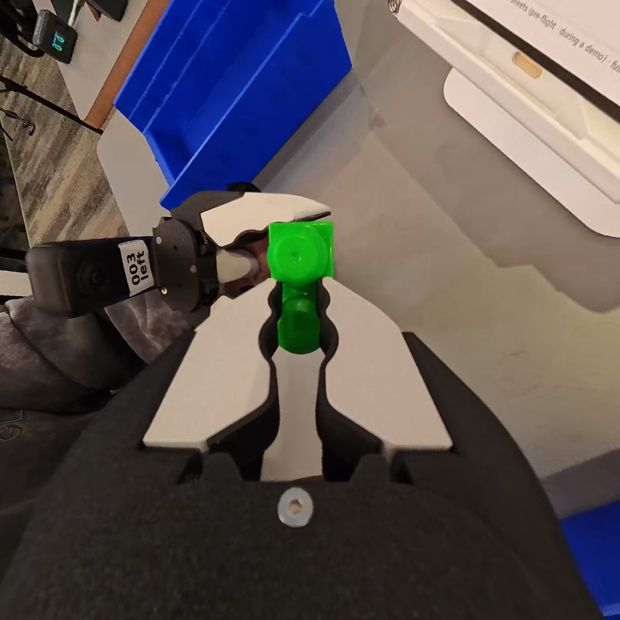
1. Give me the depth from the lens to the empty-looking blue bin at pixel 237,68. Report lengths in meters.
about 0.44 m
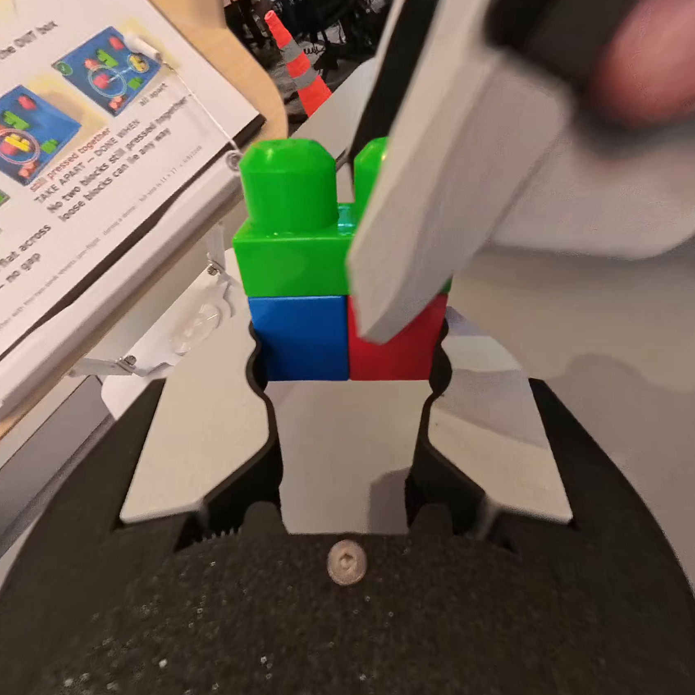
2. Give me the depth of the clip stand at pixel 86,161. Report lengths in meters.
about 0.19 m
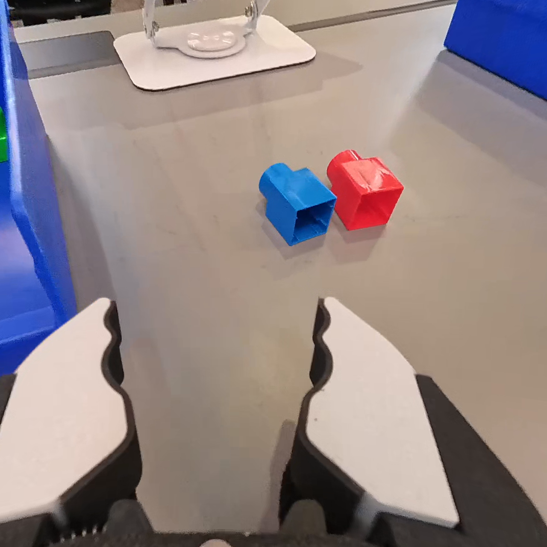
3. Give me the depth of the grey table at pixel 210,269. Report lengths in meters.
about 0.23 m
